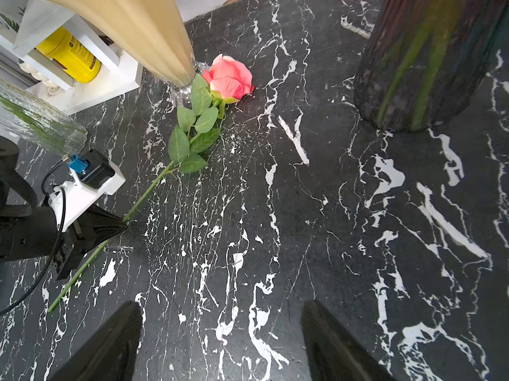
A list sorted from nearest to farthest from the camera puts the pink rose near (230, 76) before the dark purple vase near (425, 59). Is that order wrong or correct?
wrong

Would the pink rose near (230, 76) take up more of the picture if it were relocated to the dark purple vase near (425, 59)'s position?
yes

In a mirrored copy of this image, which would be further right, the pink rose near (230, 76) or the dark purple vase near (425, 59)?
the pink rose

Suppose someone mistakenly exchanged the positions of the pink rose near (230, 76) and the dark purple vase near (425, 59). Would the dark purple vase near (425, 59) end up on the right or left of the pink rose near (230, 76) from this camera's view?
left

